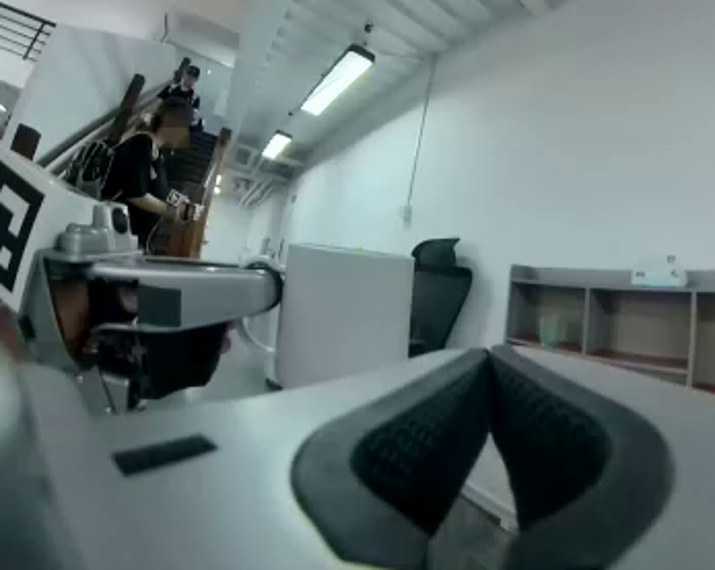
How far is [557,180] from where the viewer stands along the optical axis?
959mm

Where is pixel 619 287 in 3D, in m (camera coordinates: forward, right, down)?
(0.661, 0.692, 0.049)

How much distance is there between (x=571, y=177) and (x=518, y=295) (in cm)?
49.5

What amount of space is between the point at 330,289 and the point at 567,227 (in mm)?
1075

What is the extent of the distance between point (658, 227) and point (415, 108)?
1886mm

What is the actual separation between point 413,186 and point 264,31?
1.705 metres

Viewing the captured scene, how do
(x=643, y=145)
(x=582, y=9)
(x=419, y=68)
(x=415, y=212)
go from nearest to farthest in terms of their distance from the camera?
(x=643, y=145) < (x=582, y=9) < (x=415, y=212) < (x=419, y=68)

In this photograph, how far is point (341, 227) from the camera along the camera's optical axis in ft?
9.688

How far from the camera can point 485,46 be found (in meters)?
1.386

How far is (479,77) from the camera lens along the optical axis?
1.417 metres

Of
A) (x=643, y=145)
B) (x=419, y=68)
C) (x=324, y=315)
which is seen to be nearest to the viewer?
(x=324, y=315)

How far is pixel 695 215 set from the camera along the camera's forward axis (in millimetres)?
515

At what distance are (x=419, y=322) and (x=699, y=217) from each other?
119.9 cm

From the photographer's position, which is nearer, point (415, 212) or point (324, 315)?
point (324, 315)

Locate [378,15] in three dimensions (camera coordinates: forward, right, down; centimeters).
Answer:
(164.5, -1.1, -177.5)

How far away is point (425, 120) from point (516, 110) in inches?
32.55

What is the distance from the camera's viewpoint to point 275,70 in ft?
8.827

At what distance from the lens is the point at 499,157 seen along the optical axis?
4.086 ft

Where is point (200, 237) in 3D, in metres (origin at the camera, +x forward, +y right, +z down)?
(3.997, -1.953, -0.495)

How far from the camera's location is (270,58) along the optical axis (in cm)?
249.3

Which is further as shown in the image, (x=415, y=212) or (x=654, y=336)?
(x=415, y=212)

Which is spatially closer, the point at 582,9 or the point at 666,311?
the point at 666,311

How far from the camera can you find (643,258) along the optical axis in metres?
0.606
